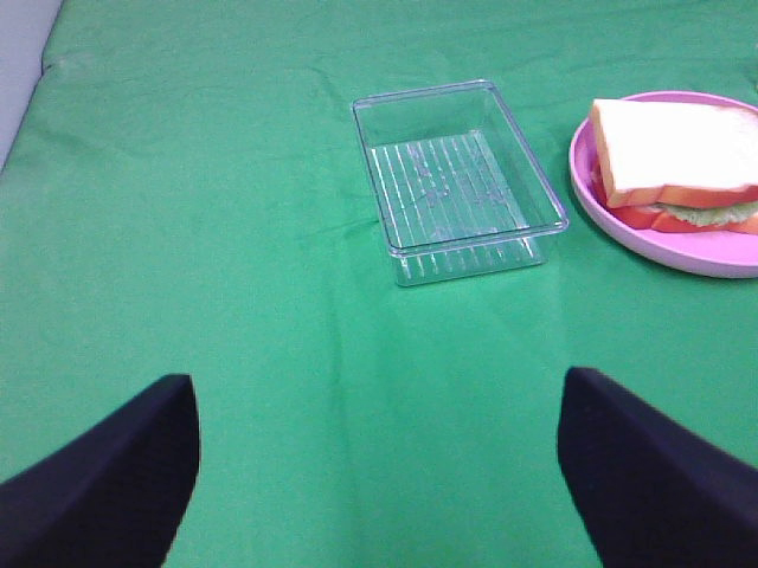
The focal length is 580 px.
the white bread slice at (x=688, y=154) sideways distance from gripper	Right 24.5cm
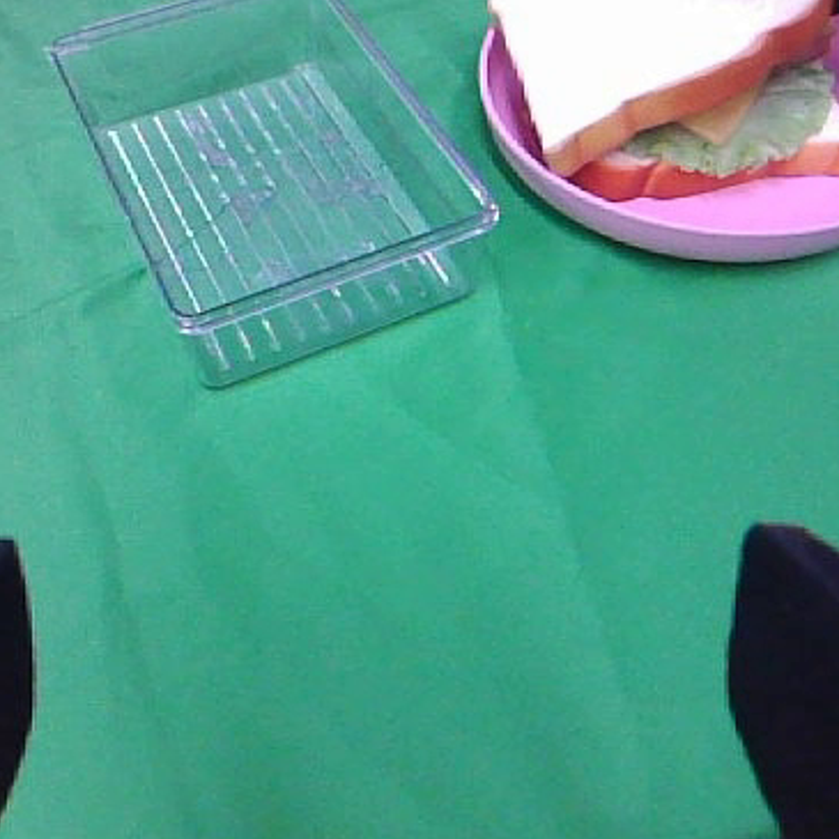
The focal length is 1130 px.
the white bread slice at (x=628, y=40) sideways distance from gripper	Right 11.3cm
